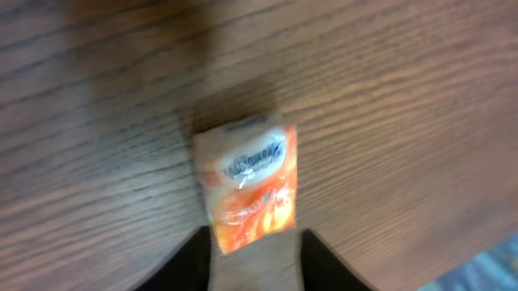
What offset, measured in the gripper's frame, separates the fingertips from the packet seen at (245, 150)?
0.2 inches left, 0.7 inches up, 1.6 inches forward
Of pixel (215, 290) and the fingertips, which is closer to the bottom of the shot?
pixel (215, 290)
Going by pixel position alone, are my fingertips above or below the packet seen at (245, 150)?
below
